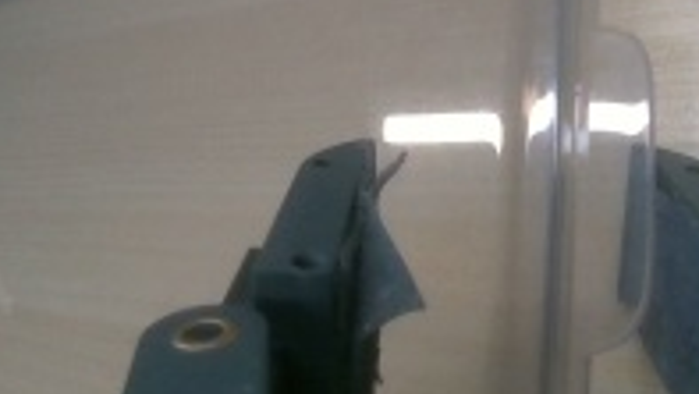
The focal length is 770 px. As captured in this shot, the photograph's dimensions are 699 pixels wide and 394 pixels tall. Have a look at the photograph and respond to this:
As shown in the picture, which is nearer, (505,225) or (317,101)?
(505,225)

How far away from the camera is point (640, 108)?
102 mm

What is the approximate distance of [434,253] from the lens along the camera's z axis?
0.135 m

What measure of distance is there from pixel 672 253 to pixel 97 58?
8.18 inches

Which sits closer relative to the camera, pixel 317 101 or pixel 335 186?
pixel 335 186

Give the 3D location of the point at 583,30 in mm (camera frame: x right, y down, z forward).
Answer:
(40, -28, 126)

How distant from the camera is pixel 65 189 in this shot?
9.22 inches

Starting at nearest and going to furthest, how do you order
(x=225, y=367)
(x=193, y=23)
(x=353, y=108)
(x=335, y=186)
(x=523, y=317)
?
(x=225, y=367)
(x=335, y=186)
(x=523, y=317)
(x=353, y=108)
(x=193, y=23)

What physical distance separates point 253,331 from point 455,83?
91 millimetres

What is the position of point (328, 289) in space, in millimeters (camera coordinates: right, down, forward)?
(-2, 8, 71)

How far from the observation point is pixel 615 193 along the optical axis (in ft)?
0.319

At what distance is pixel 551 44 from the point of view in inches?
5.11

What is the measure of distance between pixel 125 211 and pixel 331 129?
72 mm

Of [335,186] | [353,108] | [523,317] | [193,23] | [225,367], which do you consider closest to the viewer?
[225,367]

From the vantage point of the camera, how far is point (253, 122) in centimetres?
18.9

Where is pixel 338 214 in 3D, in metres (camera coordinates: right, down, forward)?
(-0.001, 0.002, 0.080)

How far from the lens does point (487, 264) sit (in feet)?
0.406

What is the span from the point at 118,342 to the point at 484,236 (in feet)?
0.361

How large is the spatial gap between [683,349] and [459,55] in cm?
8.6

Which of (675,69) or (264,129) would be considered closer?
(675,69)

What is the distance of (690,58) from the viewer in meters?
0.111

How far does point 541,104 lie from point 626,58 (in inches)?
0.65

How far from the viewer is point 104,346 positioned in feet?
0.658
